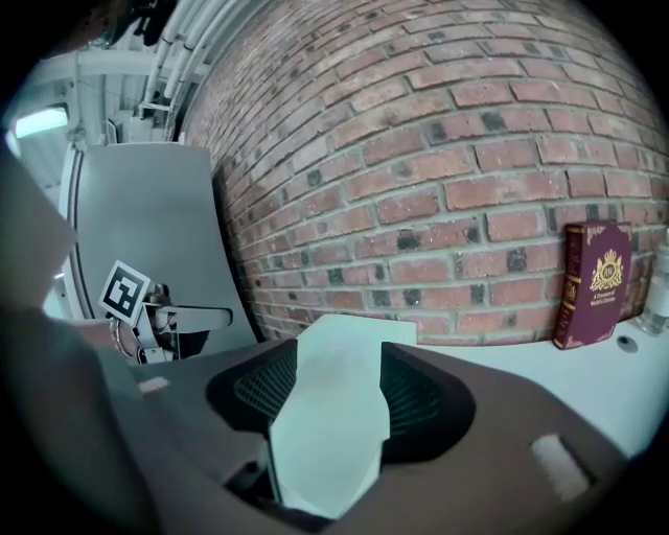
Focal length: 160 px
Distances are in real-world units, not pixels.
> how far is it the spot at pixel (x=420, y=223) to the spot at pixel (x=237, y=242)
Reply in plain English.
645 millimetres
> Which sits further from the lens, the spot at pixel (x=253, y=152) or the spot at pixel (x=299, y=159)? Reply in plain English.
The spot at pixel (x=253, y=152) lies farther out.
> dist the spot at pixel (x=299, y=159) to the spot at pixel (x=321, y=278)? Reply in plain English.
It's about 300 millimetres.
